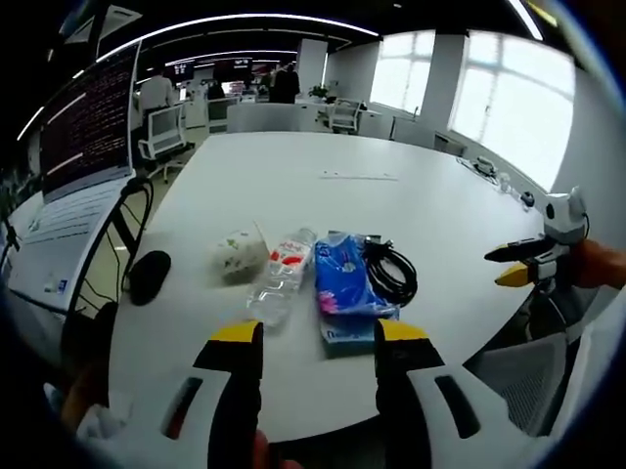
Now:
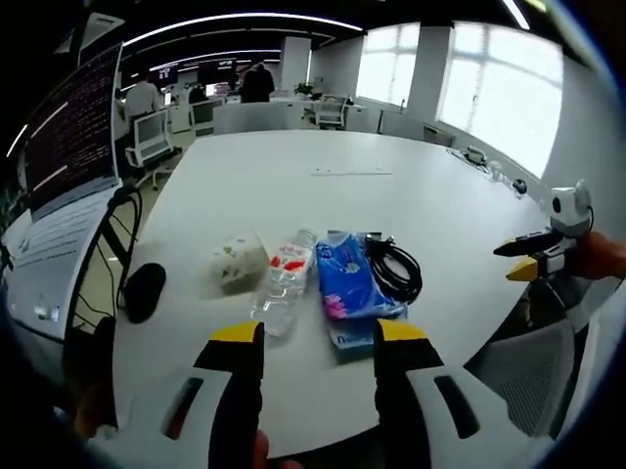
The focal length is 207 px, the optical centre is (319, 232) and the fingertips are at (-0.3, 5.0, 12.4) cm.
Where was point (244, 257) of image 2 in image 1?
[246, 250]
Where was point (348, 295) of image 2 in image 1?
[342, 292]
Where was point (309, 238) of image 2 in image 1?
[309, 236]
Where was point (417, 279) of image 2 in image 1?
[412, 283]
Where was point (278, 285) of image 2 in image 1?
[275, 278]
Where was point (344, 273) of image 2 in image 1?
[340, 271]
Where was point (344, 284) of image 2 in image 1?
[339, 282]
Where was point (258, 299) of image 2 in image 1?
[256, 290]
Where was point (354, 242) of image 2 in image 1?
[352, 243]
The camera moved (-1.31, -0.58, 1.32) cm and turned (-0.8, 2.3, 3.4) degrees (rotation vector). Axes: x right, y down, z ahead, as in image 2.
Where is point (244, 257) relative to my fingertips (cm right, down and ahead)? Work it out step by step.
Same point in image 1: (246, 250)
Lens distortion: small
Without the rotation = (246, 250) rotated by (0.8, -2.3, -3.4) degrees = (238, 252)
Parallax in x = 238 - 244 = -6 px, too small to triangulate
Depth ≈ 25.1 cm
Right of the camera ≈ -9.5 cm
Down from the camera ≈ 3.2 cm
From the fingertips = (right, down, depth) - fingertips = (-9.5, 3.2, 25.1) - (-0.3, 5.0, 12.4) = (-9.2, -1.8, 12.7) cm
Between the fingers? no
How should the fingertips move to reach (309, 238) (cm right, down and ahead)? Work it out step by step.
Same point in image 1: (309, 236)
Lens distortion: small
Without the rotation = (309, 236) rotated by (0.8, -2.3, -3.4) degrees = (301, 234)
Parallax in x = 301 - 309 = -8 px, too small to triangulate
Depth ≈ 30.8 cm
Right of the camera = (x - centre x) · depth / focal length = (309 - 319) · 30.8 / 207 = -1.5 cm
Down from the camera = (y - centre y) · depth / focal length = (238 - 232) · 30.8 / 207 = 0.9 cm
From the fingertips = (right, down, depth) - fingertips = (-1.5, 0.9, 30.8) - (-0.3, 5.0, 12.4) = (-1.2, -4.1, 18.4) cm
Between the fingers? no
